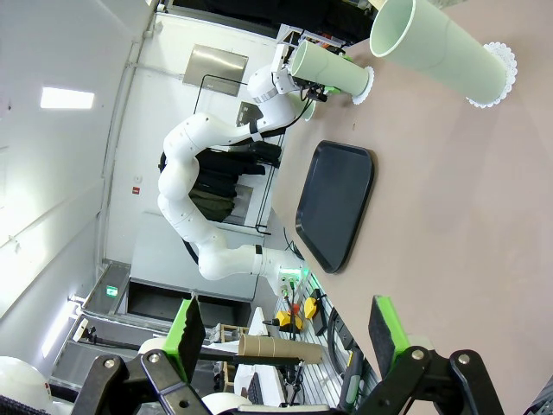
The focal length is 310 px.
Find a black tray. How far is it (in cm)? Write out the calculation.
Position in the image: (339, 181)
Opposite edges: (316, 259), (349, 145)
Apparent size = √((349 − 316)² + (259 − 145)²) = 119 px
Physical size ≈ 26.6 cm
Distance from the camera = focal length × physical size / apparent size = 310 × 26.6 / 119 = 69.3 cm
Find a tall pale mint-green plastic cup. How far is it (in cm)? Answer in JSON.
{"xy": [413, 35], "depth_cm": 24.1}
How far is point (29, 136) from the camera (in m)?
1.981
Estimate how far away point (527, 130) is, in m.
0.251
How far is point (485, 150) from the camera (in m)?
0.313
